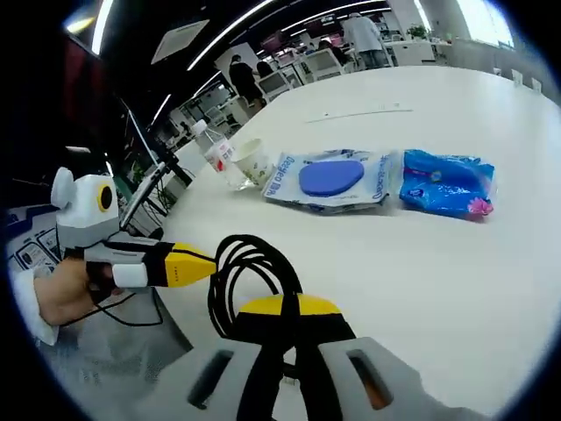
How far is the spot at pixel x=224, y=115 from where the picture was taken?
Somewhere near 408.1 cm.
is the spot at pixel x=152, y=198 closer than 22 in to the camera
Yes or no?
No
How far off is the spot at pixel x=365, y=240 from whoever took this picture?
Roughly 19.4 cm from the viewpoint.
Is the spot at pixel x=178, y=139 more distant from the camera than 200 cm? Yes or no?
Yes
